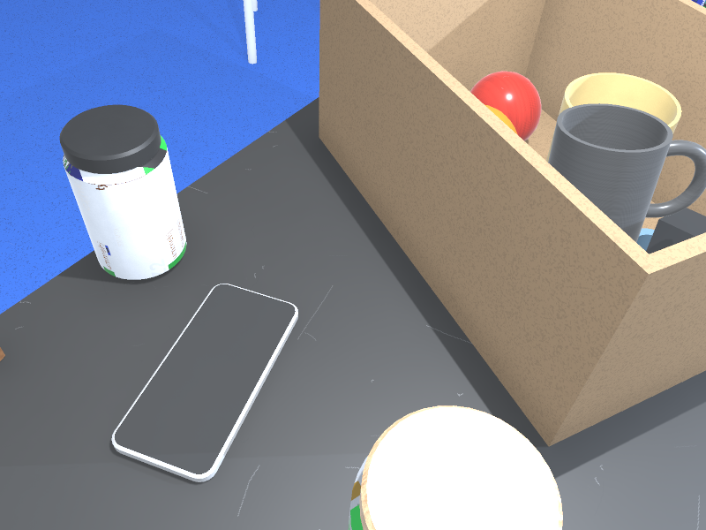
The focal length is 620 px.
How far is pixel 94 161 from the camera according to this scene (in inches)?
16.09

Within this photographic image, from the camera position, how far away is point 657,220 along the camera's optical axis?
1.877ft

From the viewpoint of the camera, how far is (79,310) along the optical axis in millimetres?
474

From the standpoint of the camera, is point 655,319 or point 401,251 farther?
point 401,251

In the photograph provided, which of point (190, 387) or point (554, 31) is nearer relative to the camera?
point (190, 387)

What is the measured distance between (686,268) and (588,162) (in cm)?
10.2

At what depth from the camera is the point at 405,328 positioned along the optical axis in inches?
18.75

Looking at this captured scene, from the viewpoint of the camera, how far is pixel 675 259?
298 millimetres

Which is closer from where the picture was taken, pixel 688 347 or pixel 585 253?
pixel 585 253

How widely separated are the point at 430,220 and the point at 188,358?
0.205 meters

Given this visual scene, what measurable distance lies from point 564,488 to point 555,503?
177 mm

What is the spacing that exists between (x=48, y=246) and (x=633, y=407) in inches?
52.55

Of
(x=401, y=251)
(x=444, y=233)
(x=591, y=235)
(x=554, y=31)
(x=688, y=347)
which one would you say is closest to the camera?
(x=591, y=235)

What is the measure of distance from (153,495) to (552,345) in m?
0.259

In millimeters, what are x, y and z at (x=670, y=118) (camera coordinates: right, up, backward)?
(253, 117, -495)

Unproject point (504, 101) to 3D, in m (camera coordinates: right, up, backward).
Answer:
(0.142, 0.154, -0.582)

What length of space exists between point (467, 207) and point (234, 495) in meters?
0.238

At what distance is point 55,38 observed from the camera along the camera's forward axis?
2075 millimetres

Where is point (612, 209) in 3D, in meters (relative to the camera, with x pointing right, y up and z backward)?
(0.165, 0.035, -0.394)

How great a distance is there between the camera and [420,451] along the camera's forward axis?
0.809ft

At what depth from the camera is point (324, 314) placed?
48.2cm

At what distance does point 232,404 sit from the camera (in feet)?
1.362

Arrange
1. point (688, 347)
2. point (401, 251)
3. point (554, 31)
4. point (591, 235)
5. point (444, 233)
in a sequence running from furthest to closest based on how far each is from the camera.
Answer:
point (554, 31) → point (401, 251) → point (444, 233) → point (688, 347) → point (591, 235)
